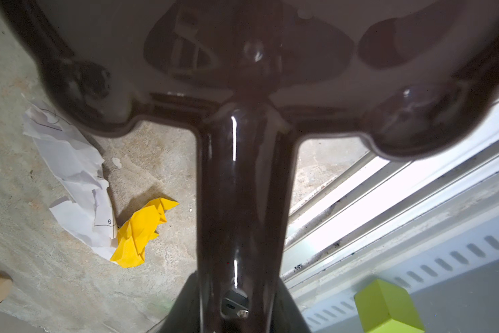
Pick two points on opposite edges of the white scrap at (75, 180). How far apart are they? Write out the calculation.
Real size ~ 12.3 cm
Edges: (50, 109), (102, 257)
Size in pixels = sqrt((102 - 50)**2 + (257 - 109)**2) = 157 px
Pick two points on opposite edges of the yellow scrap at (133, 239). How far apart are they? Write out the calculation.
Real size ~ 5.8 cm
Edges: (119, 265), (159, 197)
Size in pixels = sqrt((159 - 119)**2 + (265 - 197)**2) = 79 px
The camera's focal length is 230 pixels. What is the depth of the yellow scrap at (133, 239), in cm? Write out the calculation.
Depth = focal length * real size / size in pixels = 230 * 5.8 / 79 = 16.9 cm
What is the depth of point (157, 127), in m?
0.149
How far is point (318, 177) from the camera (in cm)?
15.4
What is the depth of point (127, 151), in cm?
16.3
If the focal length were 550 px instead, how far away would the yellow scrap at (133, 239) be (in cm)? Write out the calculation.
Depth = focal length * real size / size in pixels = 550 * 5.8 / 79 = 40.4 cm
